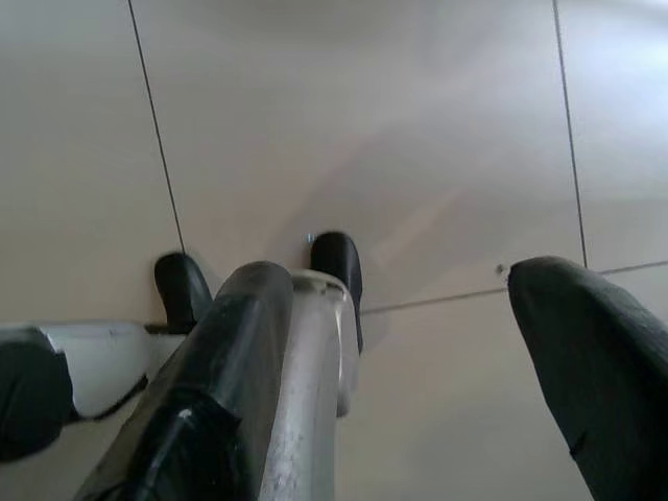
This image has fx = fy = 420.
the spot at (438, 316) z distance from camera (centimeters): 64.5
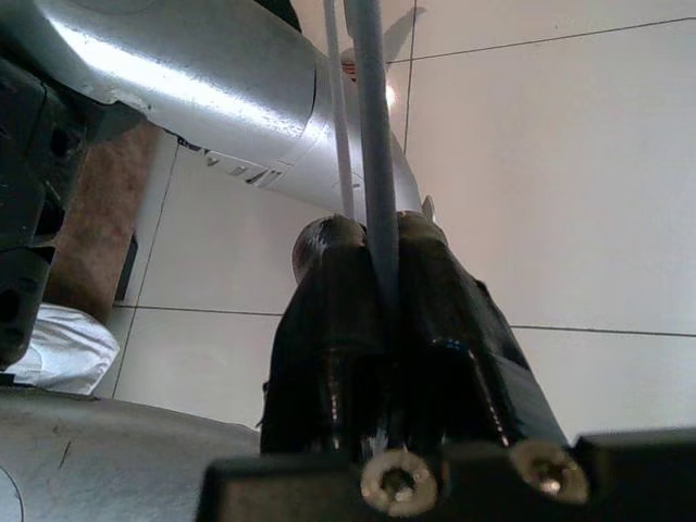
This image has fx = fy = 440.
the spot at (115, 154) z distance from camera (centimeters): 83.8
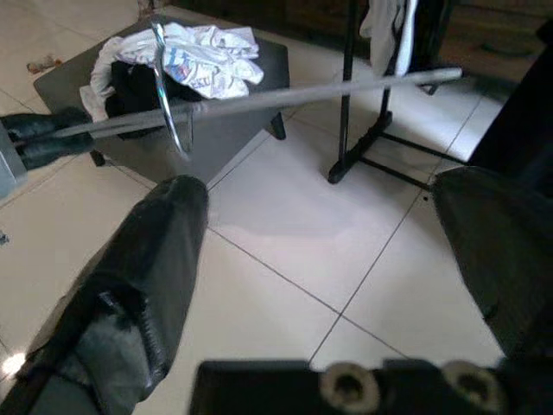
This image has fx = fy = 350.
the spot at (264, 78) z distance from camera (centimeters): 96.1
